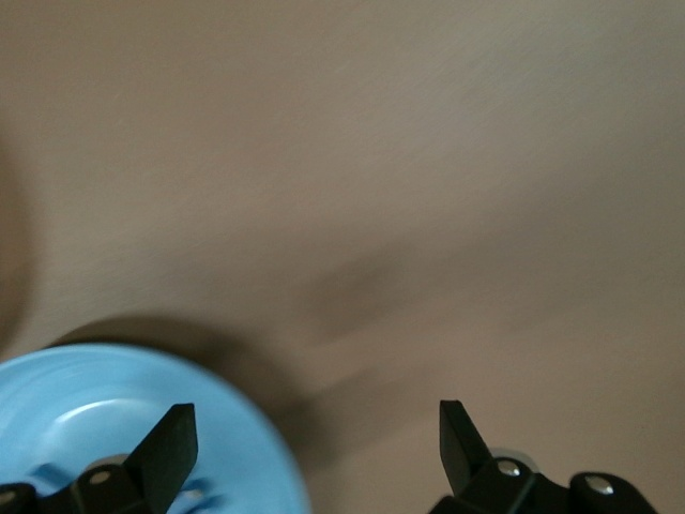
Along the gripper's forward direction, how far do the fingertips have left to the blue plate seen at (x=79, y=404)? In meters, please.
0.053 meters
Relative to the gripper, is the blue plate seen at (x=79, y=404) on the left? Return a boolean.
true
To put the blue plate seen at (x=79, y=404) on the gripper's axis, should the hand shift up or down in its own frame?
down
